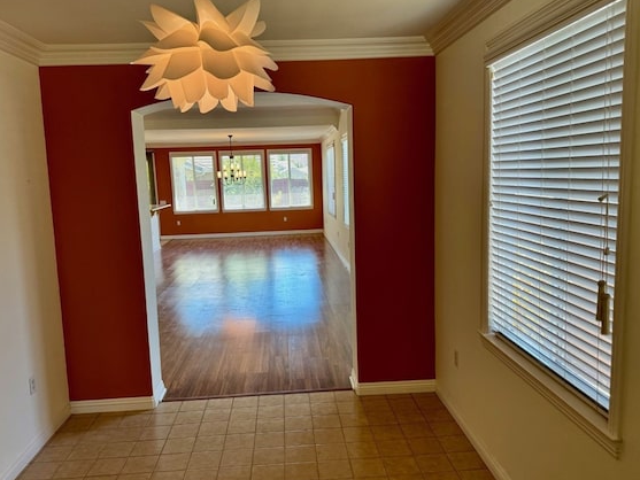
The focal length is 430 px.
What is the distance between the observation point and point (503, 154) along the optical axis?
2.02 meters

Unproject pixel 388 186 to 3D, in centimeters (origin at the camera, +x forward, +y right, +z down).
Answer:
(295, 47, -37)

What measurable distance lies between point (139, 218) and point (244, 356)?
62.4 inches

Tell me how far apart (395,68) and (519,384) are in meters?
2.02

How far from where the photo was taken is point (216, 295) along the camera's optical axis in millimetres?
5770

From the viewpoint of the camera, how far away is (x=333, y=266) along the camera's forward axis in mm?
7212

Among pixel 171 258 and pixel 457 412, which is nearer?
pixel 457 412

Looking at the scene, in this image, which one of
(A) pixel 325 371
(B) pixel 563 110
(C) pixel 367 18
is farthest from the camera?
(A) pixel 325 371

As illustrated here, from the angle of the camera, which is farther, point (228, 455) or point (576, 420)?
point (228, 455)

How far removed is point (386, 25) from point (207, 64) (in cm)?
165

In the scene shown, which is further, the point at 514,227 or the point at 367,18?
the point at 367,18

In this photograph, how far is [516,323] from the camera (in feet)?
6.63

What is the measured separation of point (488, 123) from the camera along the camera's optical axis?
213cm

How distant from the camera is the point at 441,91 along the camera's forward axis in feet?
9.01

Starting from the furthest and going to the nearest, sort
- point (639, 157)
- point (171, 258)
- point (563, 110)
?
1. point (171, 258)
2. point (563, 110)
3. point (639, 157)

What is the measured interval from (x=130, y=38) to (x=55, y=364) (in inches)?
82.6

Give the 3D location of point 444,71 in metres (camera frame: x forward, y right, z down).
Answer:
(2.69, 0.77, -1.05)

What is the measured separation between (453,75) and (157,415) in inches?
113

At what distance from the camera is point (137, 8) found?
209 cm

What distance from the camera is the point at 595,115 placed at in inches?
56.0

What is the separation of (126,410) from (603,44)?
3280 millimetres

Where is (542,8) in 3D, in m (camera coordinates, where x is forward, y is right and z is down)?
(1.65, 0.85, -0.88)

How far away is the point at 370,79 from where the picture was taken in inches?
112
